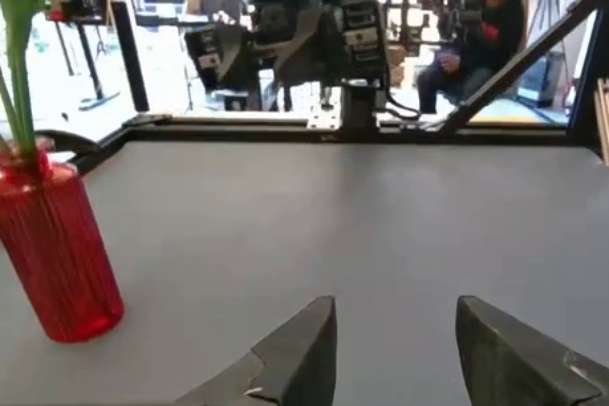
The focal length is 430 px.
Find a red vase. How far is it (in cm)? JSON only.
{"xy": [32, 191], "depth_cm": 25.0}
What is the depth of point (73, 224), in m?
0.271
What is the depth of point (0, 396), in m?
0.257
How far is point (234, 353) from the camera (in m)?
0.292
